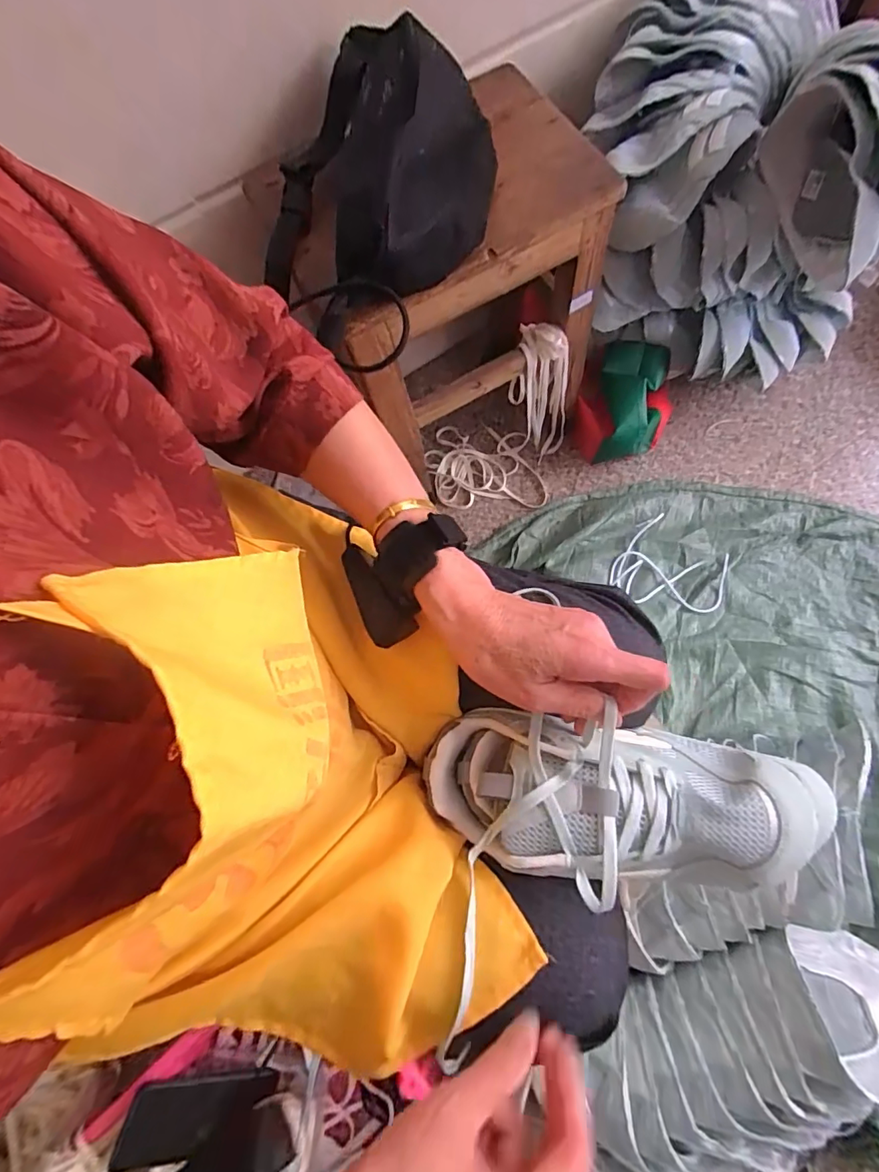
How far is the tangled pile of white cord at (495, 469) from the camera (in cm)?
92.9
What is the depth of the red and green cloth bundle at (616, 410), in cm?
88.1
